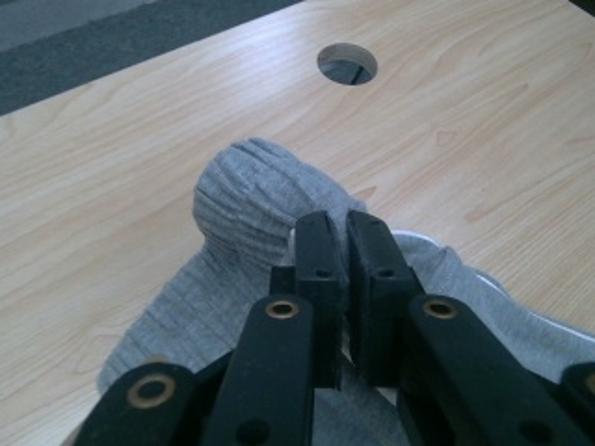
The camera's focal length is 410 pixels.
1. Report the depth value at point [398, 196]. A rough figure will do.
27 cm.
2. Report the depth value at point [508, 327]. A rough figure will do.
22 cm.
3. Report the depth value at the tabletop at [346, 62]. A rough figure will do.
33 cm.
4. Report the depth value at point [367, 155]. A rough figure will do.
28 cm.
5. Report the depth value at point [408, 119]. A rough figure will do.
30 cm.
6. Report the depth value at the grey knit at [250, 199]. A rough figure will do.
15 cm.
